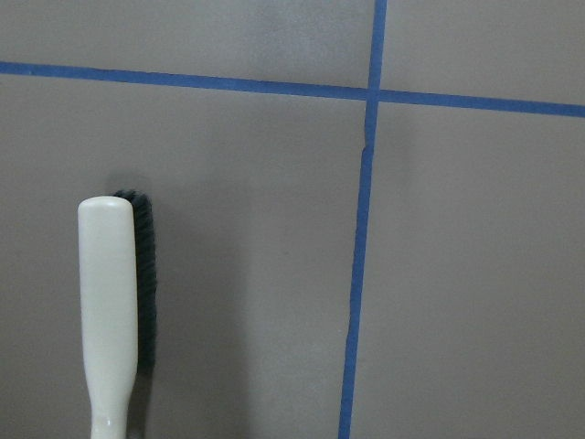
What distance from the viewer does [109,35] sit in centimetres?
35.1

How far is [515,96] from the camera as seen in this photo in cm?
35.6

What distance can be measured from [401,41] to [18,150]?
333 millimetres

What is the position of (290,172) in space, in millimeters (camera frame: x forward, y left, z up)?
(356, 3, 39)

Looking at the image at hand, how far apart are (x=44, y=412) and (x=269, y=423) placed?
192 millimetres

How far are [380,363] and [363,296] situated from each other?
0.195 ft

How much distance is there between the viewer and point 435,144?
0.356 metres

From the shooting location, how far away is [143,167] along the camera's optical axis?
35.5 cm

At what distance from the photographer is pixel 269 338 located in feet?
1.181

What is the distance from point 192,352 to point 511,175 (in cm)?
30.9

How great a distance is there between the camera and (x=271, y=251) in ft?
1.174

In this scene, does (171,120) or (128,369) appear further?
(171,120)

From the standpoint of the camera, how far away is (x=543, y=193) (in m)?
0.358

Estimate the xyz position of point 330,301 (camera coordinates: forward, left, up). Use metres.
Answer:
(0.359, -0.031, -0.071)

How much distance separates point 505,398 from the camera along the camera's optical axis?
1.190 ft

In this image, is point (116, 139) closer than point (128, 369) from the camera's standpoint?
No

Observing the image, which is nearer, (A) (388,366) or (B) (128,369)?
(B) (128,369)

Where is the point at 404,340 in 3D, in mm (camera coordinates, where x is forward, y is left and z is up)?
(361, -95, -105)

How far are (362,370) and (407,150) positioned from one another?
191 millimetres

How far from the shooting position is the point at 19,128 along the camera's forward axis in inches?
13.88

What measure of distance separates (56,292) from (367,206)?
0.897 ft
